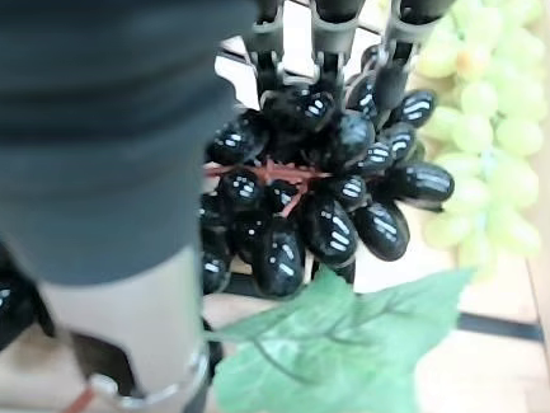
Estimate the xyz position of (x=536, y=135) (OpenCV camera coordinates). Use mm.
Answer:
(157, -43, 240)

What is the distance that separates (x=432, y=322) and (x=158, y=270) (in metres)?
0.13

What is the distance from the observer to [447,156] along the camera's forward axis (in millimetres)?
231

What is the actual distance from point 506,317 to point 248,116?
18.4 centimetres

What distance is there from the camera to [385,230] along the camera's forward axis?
0.17m

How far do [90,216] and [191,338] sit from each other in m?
0.04

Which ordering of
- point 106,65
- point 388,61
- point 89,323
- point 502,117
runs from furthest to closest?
point 502,117, point 388,61, point 89,323, point 106,65

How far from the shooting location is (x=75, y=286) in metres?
0.06

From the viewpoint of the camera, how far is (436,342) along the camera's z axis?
0.521 ft

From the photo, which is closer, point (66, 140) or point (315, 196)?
point (66, 140)

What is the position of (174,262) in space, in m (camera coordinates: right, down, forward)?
(-0.017, 0.009, 0.066)

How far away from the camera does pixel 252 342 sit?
15.9 centimetres

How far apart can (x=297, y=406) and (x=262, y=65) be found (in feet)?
0.42

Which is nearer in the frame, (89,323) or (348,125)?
(89,323)

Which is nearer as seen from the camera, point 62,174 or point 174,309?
point 62,174

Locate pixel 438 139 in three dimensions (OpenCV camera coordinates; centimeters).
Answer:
(9.9, -4.1, 24.0)

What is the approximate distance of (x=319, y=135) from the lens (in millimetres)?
159

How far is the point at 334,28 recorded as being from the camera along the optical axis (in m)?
0.13

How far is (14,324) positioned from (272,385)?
93mm

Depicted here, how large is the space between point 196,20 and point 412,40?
0.10 metres

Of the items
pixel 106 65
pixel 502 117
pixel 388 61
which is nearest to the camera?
pixel 106 65

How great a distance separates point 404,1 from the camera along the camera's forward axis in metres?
0.10

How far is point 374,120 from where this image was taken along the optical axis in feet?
0.54
